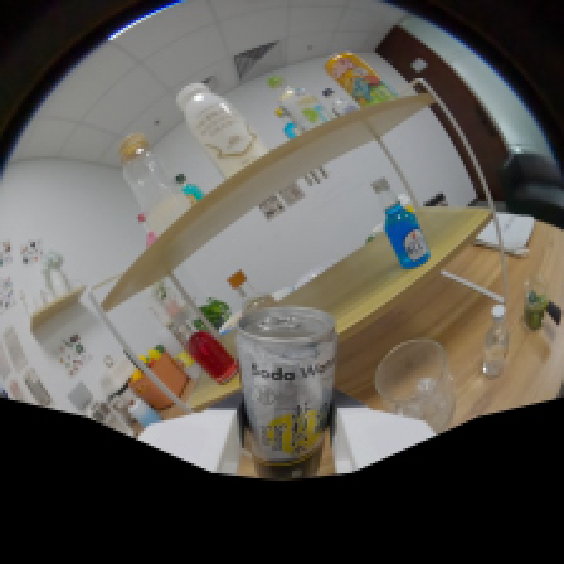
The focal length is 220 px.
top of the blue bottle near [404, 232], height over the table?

It reaches 24.8 centimeters.

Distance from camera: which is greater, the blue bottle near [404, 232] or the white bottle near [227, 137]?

That's the blue bottle.

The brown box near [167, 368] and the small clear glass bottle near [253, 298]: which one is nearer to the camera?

The small clear glass bottle is nearer the lens.

